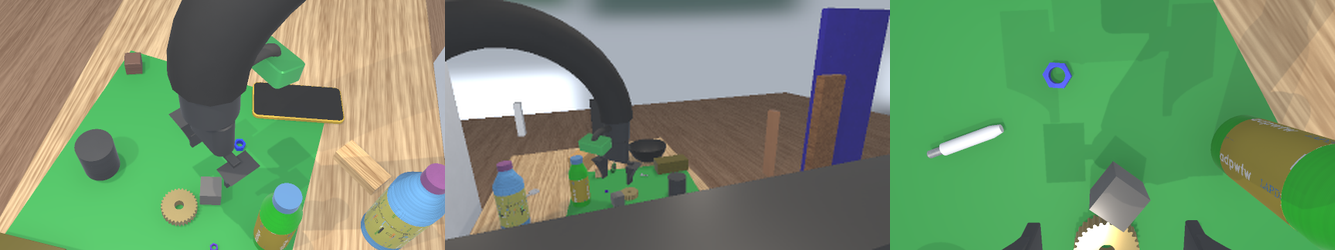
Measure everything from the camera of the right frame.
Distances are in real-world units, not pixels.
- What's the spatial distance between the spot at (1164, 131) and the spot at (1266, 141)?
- Roughly 0.067 m
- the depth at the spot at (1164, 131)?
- Roughly 0.194 m
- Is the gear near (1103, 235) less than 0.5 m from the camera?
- Yep
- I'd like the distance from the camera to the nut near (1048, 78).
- Roughly 0.172 m
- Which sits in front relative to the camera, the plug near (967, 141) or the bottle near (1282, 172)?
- The bottle
